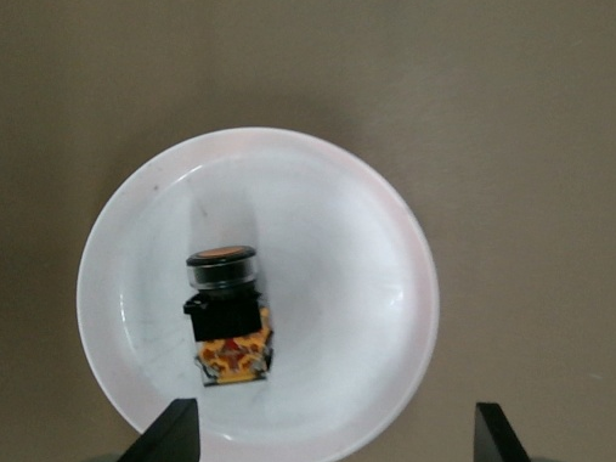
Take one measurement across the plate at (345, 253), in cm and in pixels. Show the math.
Real size ≈ 18.7 cm
Edges: (102, 212), (416, 390)
Apparent size = √((416 - 102)² + (390 - 212)²) = 361 px
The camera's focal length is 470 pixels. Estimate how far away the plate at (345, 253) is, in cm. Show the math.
Depth = focal length · real size / apparent size = 470 · 18.7 / 361 = 24.3 cm
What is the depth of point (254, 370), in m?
0.236
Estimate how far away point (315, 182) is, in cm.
24.7
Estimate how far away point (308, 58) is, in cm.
24.8
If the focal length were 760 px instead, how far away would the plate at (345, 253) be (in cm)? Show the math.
Depth = focal length · real size / apparent size = 760 · 18.7 / 361 = 39.4 cm
